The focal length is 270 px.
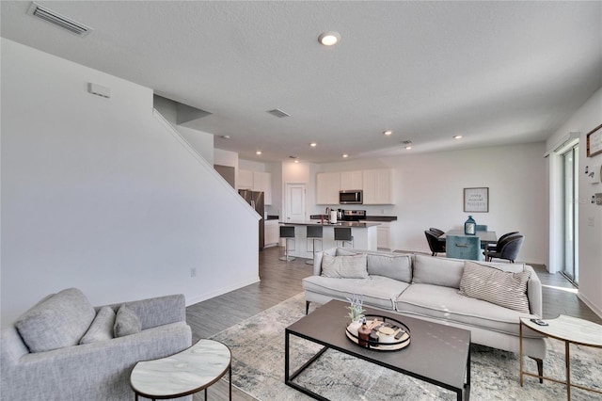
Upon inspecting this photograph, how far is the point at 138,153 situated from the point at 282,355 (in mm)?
2751

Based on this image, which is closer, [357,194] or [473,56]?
[473,56]

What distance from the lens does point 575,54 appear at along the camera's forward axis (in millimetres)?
2465

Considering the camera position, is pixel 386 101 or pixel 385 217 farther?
pixel 385 217

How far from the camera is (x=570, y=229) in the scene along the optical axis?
487 centimetres

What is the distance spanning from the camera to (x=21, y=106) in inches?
96.3

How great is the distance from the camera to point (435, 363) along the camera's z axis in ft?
5.40

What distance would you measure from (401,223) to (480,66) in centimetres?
554

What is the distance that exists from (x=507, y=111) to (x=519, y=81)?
1143mm

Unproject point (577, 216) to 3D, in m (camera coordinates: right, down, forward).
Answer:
(4.48, 0.25, 4.41)

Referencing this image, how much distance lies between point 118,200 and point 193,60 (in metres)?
1.74

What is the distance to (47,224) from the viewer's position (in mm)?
2574

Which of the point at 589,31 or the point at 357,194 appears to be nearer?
the point at 589,31

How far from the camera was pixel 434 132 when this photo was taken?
16.8 feet

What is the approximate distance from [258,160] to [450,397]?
7.54m

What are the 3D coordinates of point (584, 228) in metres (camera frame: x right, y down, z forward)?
(3.73, 0.36, 3.57)

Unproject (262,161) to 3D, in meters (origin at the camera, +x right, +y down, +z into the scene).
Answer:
(-1.22, -1.25, 8.73)

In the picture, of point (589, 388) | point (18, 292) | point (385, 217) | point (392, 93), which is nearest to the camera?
point (589, 388)

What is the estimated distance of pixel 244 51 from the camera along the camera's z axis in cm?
244

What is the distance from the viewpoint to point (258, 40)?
2279 millimetres

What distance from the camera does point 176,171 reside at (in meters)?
3.62

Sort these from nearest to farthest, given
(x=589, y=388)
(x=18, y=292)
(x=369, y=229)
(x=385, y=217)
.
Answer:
1. (x=589, y=388)
2. (x=18, y=292)
3. (x=369, y=229)
4. (x=385, y=217)

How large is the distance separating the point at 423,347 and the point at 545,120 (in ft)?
15.2
